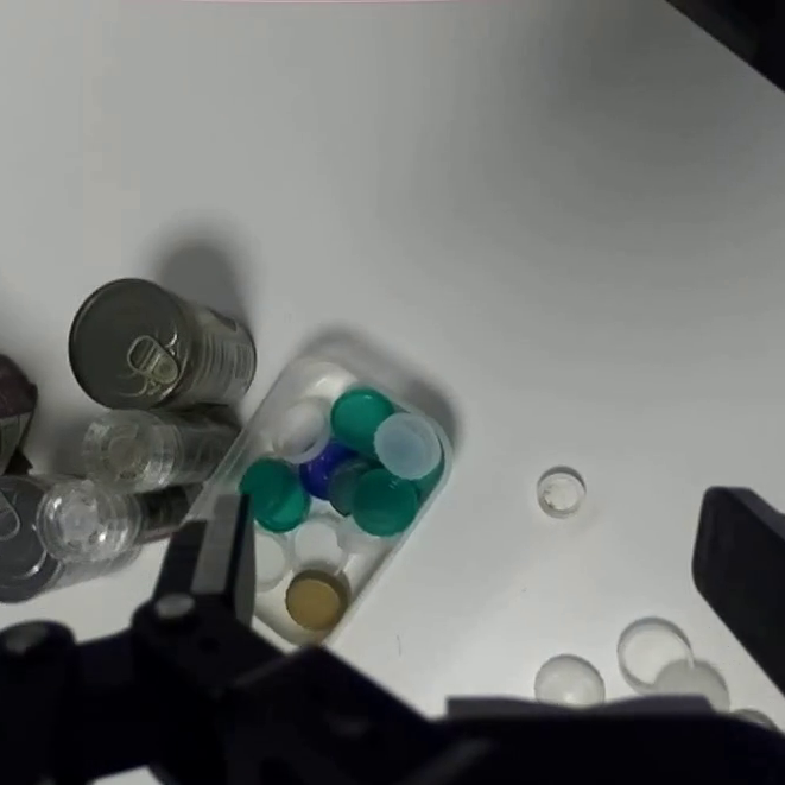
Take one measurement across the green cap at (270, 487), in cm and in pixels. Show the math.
Real size ≈ 4.9 cm
Edges: (256, 460), (293, 527)
Apparent size = √((293 - 256)² + (527 - 460)²) = 77 px
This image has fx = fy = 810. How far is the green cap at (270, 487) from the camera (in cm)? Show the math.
Depth = focal length · real size / apparent size = 810 · 4.9 / 77 = 51.5 cm
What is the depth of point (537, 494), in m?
0.49
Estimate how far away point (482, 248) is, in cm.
50.6
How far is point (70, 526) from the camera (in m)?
0.44
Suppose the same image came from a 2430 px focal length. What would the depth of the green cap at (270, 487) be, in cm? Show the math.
Depth = focal length · real size / apparent size = 2430 · 4.9 / 77 = 154.6 cm
